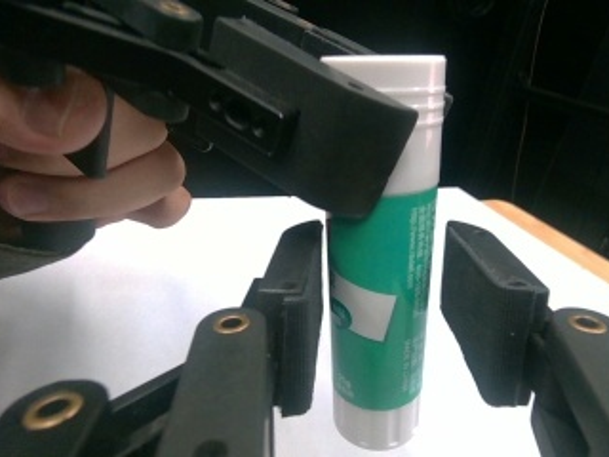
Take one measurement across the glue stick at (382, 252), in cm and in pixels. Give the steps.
True size ≈ 2.2 cm
Edge pixels: (328, 252), (431, 252)
Size in pixels = 431 - 328 = 103 px
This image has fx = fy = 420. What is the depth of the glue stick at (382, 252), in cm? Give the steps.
Depth = focal length * true size / size in pixels = 420 * 2.2 / 103 = 9.0 cm
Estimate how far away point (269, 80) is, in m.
0.07
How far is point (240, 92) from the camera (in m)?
0.07
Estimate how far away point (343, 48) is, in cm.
12.0
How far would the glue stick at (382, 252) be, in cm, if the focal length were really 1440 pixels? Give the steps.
Depth = focal length * true size / size in pixels = 1440 * 2.2 / 103 = 30.8 cm
